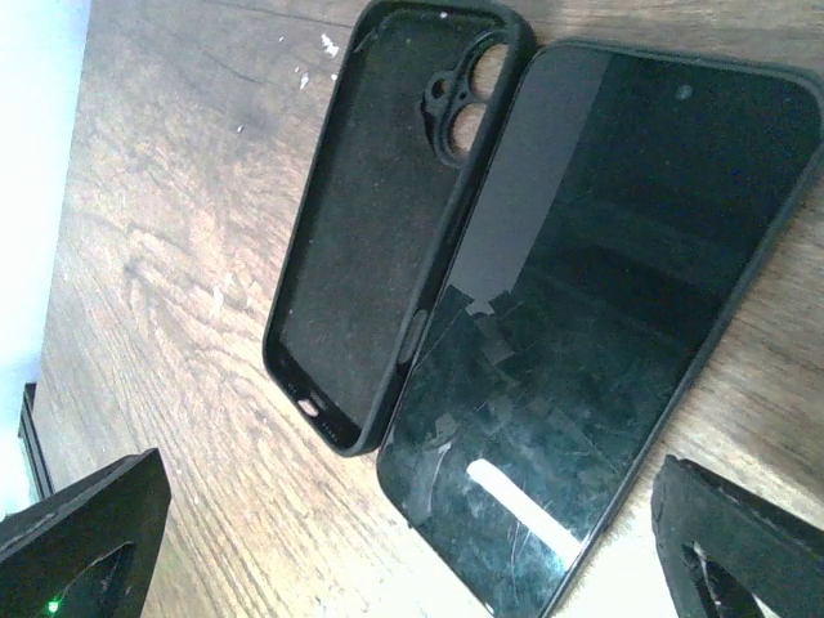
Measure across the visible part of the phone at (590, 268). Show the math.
True size ~ 14.6 cm
Edge pixels: (439, 553), (703, 58)
Size in the image = sqrt((703 - 439)**2 + (553 - 58)**2) = 561 px
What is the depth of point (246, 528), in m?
0.246
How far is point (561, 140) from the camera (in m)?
0.126
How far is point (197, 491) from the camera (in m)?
0.283
